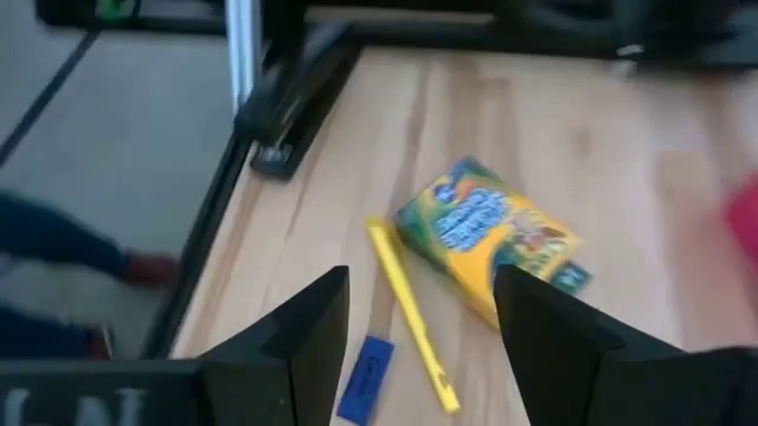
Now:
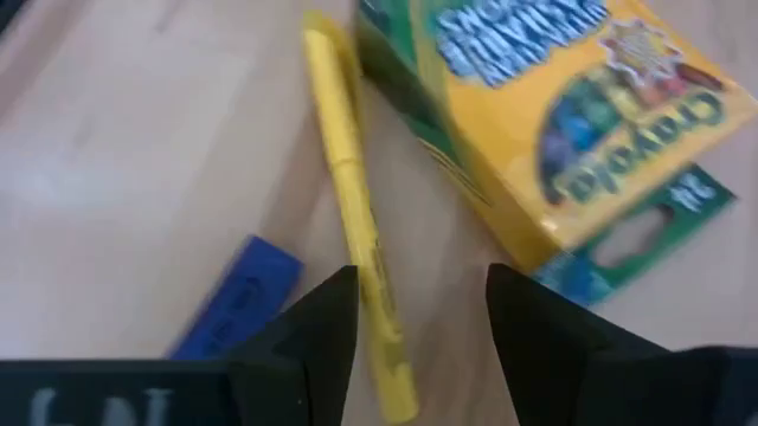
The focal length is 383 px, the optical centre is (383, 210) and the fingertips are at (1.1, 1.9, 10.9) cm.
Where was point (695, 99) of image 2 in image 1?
[554, 243]
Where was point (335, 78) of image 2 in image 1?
[391, 249]
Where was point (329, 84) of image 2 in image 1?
[389, 253]
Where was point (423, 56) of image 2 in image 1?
[433, 240]
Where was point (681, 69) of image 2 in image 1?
[546, 229]
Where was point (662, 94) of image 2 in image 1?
[538, 243]
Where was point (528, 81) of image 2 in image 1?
[481, 245]
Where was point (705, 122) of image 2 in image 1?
[560, 252]
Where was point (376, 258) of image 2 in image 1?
[426, 336]
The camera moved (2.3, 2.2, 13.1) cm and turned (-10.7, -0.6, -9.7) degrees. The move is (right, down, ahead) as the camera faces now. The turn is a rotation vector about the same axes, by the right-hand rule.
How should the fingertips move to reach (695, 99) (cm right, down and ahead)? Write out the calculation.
Match in image 1: (554, 243)
Lens distortion: small
Without the rotation = (554, 243) rotated by (10.7, 0.6, 9.7) degrees = (556, 200)
Parallax in x = 556 - 695 = -139 px
Pixels from centre = 556 - 383 = 173 px
Depth = (focal length × move right - pixels from centre × move ahead) / parallax = (383 × 2.3 - 173 × 13.1) / (-139) = (880.9 - 2266.3) / (-139) = -1385.4 / (-139) = 10.0 cm
Right of the camera ≈ 8.3 cm
Down from the camera ≈ -2.9 cm
From the fingertips = (right, down, depth) - fingertips = (8.3, -2.9, 10.0) - (1.1, 1.9, 10.9) = (7.2, -4.8, -0.9) cm
Between the fingers? no
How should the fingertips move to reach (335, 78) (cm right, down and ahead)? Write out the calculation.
Match in image 1: (391, 249)
Lens distortion: small
Without the rotation = (391, 249) rotated by (10.7, 0.6, 9.7) degrees = (394, 179)
Parallax in y = 179 - 78 = 101 px
Pixels from centre = 179 - 210 = -31 px
Depth = (focal length × move down - pixels from centre × move ahead) / parallax = (383 × 2.2 - (-31) × 13.1) / 101 = (842.6 - (-406.1)) / 101 = 1248.7 / 101 = 12.4 cm
Right of the camera = (x - centre x) × depth / focal length = (335 - 383) × 12.4 / 383 = -1.6 cm
Down from the camera = (y - centre y) × depth / focal length = (78 - 210) × 12.4 / 383 = -4.3 cm
From the fingertips = (right, down, depth) - fingertips = (-1.6, -4.3, 12.4) - (1.1, 1.9, 10.9) = (-2.7, -6.2, 1.5) cm
Between the fingers? no
